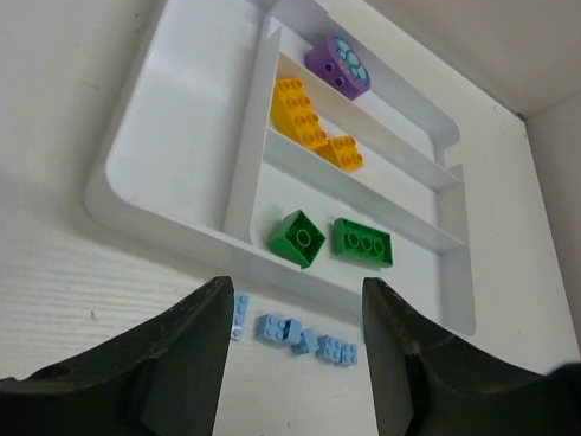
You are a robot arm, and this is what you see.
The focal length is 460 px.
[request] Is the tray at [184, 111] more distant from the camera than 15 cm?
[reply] yes
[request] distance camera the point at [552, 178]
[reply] 78.5 cm
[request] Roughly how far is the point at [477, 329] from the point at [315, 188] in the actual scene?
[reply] 25.6 cm
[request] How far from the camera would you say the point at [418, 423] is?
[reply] 7.3 cm
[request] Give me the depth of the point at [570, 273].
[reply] 71.7 cm
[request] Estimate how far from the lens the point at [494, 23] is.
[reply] 64.5 cm
